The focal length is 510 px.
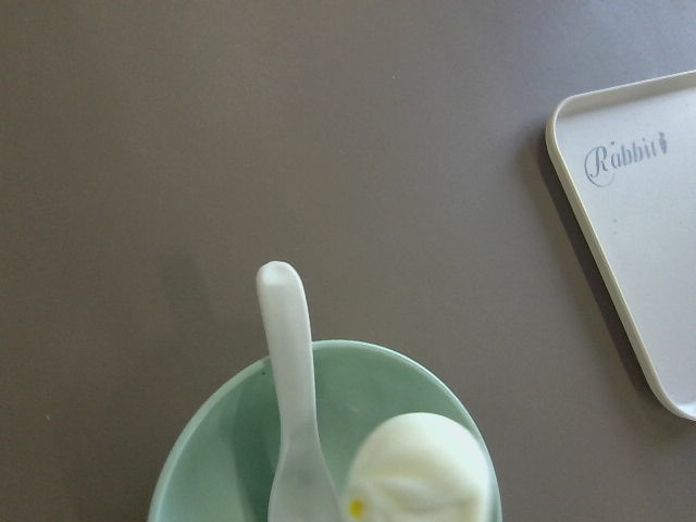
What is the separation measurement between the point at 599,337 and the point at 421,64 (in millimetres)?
202

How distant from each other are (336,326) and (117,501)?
123 mm

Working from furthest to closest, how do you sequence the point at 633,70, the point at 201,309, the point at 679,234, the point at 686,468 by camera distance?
the point at 633,70 → the point at 679,234 → the point at 686,468 → the point at 201,309

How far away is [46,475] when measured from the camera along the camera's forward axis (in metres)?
0.207

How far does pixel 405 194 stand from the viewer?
0.292 metres

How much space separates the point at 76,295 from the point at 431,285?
0.177 metres

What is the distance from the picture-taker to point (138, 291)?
23.5cm

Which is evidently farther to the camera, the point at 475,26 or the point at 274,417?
the point at 475,26

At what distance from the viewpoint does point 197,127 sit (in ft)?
0.862

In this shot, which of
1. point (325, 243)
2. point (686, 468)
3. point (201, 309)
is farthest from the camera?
point (686, 468)

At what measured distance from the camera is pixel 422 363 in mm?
270

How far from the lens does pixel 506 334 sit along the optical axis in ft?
0.951

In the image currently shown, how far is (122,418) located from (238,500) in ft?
0.205

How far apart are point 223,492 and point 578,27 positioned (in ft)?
1.263

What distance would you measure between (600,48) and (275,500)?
1.234 feet

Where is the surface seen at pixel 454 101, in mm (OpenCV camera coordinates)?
(67, -103, 320)

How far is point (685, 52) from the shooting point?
1.332 feet

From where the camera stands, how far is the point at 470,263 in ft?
0.965

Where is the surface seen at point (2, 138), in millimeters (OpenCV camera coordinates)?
(-160, -58, 232)

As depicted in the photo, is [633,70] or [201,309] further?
[633,70]

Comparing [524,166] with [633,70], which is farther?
[633,70]

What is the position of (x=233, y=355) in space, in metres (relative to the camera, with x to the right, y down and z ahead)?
(-0.055, 0.043, 0.241)

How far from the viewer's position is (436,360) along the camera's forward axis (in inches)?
10.72
